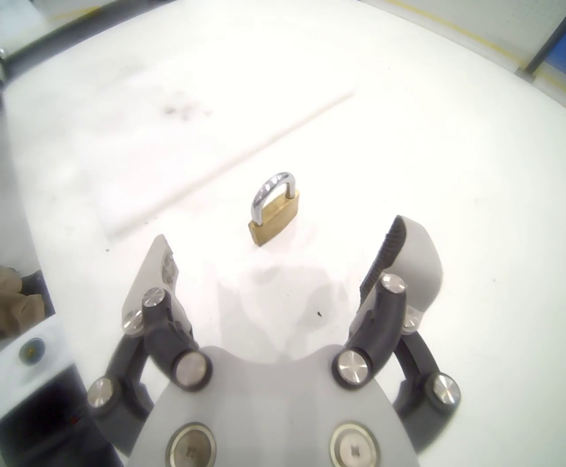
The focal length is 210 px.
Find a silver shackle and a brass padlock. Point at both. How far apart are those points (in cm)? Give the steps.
Silver shackle: at (284, 177), depth ≈ 14.2 cm
Brass padlock: at (270, 219), depth ≈ 15.1 cm
Gap across the image ≈ 2.9 cm
Depth gap = 15.1 - 14.2 = 0.9 cm
Total distance = sqrt(gap across the image^2 + depth gap^2) = sqrt(2.9^2 + 0.9^2) = 3.0 cm
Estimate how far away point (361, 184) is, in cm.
19.5
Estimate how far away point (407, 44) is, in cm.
29.4
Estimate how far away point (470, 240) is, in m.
0.172
